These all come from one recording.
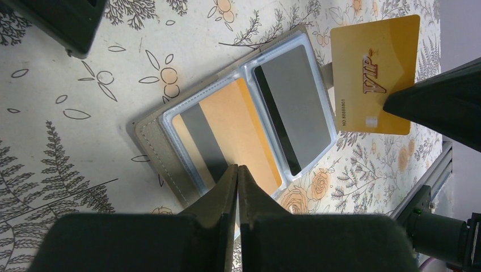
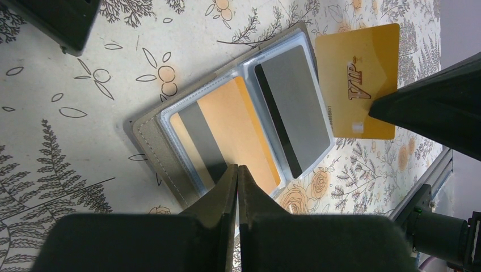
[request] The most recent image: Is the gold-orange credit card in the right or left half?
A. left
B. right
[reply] B
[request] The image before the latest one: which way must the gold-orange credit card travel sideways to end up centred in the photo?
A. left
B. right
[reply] A
